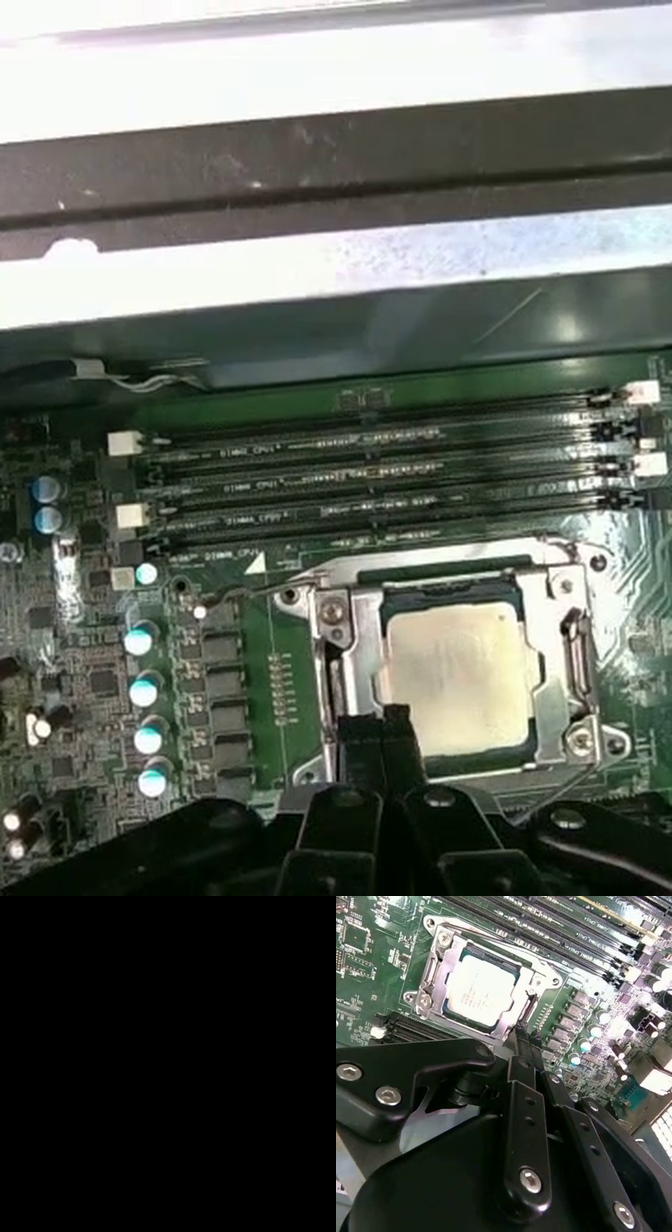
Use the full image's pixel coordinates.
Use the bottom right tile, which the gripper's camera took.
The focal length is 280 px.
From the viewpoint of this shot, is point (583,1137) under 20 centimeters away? Yes
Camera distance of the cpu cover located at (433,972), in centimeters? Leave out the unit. 19.4
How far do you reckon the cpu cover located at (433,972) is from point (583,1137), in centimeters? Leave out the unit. 15.7
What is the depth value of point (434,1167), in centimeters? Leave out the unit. 6.3
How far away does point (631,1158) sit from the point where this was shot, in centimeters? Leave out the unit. 9.7
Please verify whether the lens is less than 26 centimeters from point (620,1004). Yes
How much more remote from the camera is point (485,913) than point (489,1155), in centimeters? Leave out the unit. 10.3
